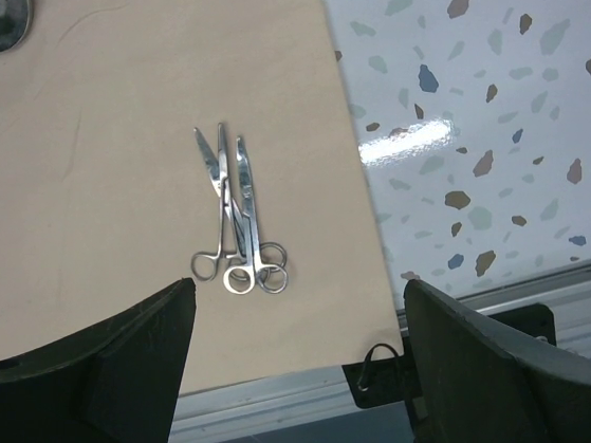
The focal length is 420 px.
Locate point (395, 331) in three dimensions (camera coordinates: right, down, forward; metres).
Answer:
(0.095, 0.104, 0.386)

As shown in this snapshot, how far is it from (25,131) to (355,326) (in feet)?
1.055

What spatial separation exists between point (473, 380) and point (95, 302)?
0.377 metres

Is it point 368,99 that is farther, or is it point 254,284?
point 254,284

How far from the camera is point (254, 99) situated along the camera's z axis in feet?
1.037

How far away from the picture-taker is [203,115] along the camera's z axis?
1.055ft

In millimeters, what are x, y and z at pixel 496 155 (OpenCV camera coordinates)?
(160, -52, 329)

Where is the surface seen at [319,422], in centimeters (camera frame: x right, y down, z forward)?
(2.6, 21.5, 43.5)

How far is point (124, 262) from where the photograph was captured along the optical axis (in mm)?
370

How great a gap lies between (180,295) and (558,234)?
34.5cm

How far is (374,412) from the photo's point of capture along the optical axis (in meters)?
0.425

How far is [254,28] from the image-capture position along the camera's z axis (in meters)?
0.298

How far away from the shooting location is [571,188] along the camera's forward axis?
0.336m

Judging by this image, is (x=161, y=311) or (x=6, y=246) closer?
(x=161, y=311)

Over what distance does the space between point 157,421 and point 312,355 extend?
306mm

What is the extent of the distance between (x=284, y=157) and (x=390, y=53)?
0.356ft

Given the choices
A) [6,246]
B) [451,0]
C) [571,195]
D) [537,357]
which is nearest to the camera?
[537,357]

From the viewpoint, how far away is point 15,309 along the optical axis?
0.392 m

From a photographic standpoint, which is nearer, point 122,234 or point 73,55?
point 73,55

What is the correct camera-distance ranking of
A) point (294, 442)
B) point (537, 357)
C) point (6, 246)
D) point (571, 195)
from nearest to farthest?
point (537, 357)
point (571, 195)
point (6, 246)
point (294, 442)

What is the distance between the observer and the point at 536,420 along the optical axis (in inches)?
2.49

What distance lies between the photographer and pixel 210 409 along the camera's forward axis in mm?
435

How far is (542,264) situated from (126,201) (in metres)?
0.366
